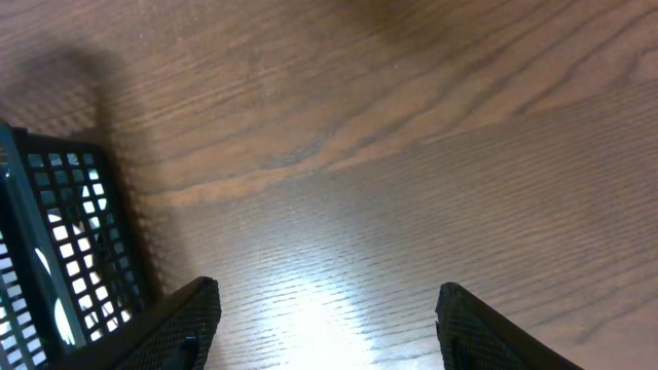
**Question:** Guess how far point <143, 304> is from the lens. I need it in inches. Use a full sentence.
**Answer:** In this image, the depth of point <143, 304> is roughly 10.7 in.

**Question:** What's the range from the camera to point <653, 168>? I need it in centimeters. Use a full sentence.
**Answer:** In this image, the depth of point <653, 168> is roughly 23.1 cm.

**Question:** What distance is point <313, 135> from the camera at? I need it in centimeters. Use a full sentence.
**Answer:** Point <313, 135> sits 25.8 cm from the camera.

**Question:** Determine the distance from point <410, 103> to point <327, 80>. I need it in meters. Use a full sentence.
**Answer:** The vector from point <410, 103> to point <327, 80> has a length of 0.064 m.

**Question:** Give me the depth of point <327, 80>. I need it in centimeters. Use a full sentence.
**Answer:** The estimated depth of point <327, 80> from the camera is 25.2 cm.

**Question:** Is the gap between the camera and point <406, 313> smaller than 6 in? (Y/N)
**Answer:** N

